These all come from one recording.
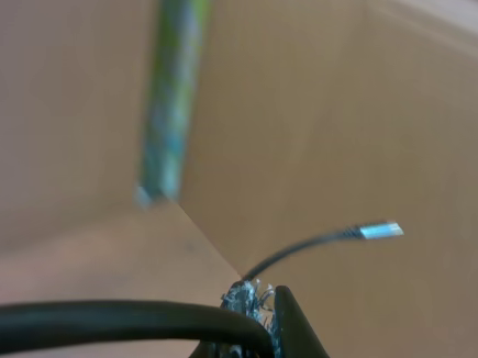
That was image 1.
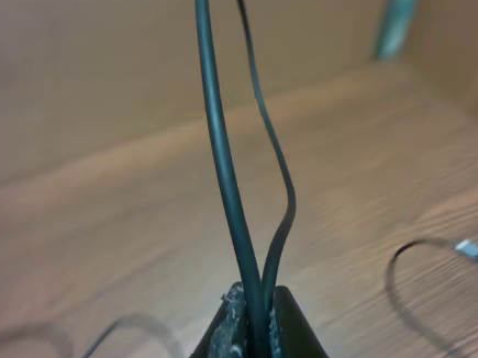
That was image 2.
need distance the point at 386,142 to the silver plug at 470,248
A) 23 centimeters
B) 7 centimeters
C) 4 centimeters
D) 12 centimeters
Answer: A
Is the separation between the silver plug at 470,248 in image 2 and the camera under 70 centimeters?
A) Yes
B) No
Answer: A
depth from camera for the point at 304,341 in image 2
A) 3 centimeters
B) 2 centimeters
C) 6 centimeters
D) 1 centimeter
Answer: C
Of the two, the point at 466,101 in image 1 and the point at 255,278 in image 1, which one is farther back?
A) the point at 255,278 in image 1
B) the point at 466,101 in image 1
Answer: A
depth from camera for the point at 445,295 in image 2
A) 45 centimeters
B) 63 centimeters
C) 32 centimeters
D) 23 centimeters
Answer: A
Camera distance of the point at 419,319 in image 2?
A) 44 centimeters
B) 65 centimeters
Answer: A
